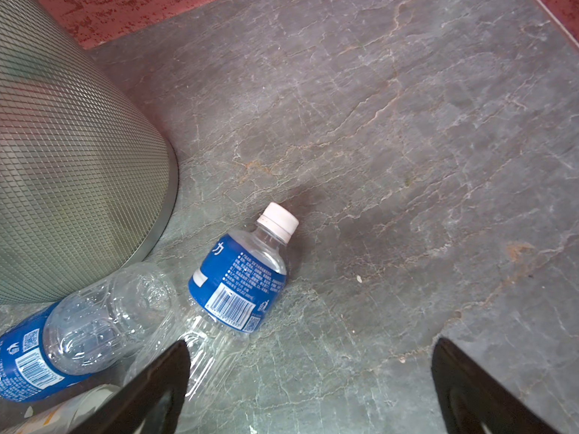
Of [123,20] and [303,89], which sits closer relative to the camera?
[303,89]

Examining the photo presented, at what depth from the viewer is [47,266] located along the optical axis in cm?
21.6

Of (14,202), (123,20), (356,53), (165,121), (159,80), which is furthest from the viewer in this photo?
(123,20)

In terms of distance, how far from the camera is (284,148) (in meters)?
0.279

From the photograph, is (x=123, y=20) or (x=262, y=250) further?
(x=123, y=20)

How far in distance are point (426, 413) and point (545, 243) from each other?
156 mm

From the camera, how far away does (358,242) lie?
8.96 inches

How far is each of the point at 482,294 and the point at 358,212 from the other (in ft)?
0.382

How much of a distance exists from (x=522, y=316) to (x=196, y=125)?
0.368m

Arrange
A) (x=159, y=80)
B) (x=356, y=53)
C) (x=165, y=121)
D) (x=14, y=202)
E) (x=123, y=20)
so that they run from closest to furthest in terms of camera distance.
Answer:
(x=14, y=202) → (x=356, y=53) → (x=165, y=121) → (x=159, y=80) → (x=123, y=20)

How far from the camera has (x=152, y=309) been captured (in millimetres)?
212

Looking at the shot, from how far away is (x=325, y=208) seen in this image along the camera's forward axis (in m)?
0.246

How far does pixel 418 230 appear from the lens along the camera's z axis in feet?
0.714

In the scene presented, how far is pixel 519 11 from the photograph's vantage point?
26.0cm

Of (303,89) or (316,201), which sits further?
(303,89)

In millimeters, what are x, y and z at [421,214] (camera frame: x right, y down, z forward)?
(120, -2, 221)

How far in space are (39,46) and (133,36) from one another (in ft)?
0.978

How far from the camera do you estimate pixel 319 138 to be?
0.272m

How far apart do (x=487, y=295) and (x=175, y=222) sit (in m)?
0.299

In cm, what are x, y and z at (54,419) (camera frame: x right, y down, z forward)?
(-16.4, 13.3, 19.3)

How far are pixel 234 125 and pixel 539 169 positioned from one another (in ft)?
1.018

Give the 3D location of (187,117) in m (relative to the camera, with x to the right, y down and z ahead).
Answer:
(-0.129, -0.119, 0.328)

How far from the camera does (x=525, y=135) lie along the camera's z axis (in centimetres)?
21.9
